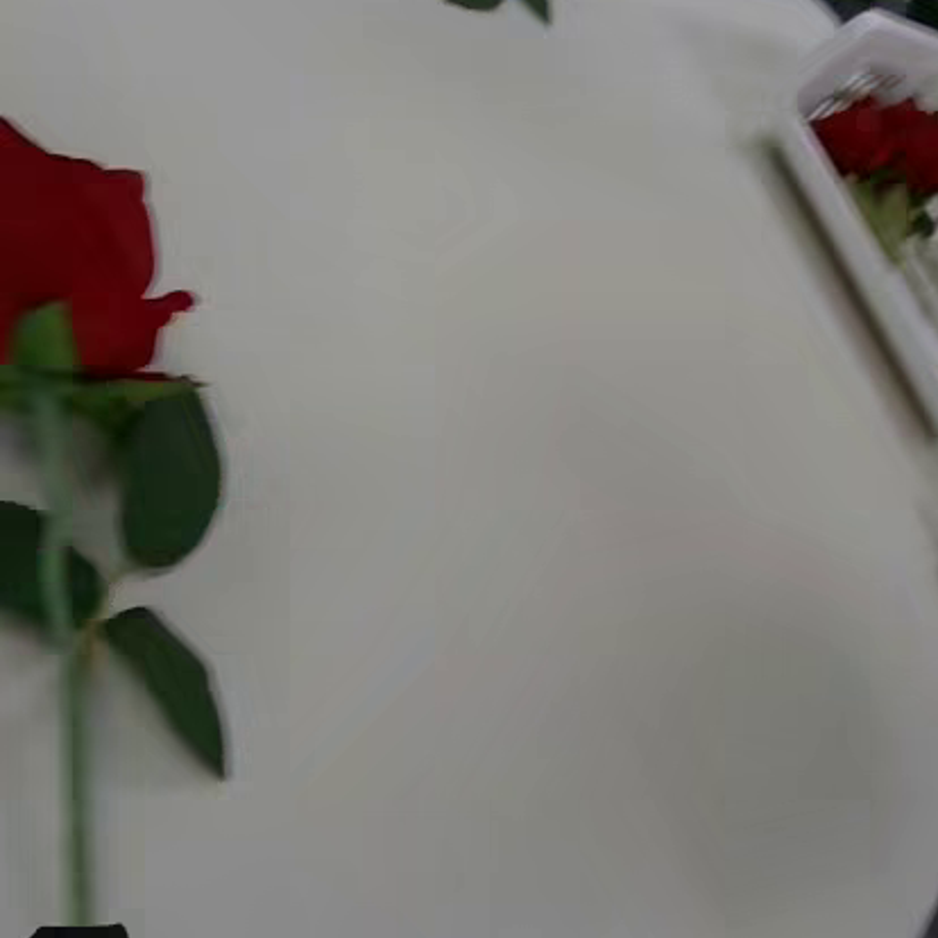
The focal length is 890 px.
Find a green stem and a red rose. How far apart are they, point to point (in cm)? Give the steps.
Green stem: at (46, 411), depth ≈ 24.6 cm
Red rose: at (89, 241), depth ≈ 24.1 cm
Difference in the image plane ≈ 4.8 cm
Depth difference = 24.6 - 24.1 = 0.5 cm
Straight-line distance = sqrt(difference in the image plane^2 + depth difference^2) = sqrt(4.8^2 + 0.5^2) = 4.8 cm
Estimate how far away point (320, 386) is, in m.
0.353
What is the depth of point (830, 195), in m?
0.719
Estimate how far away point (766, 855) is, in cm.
41.9
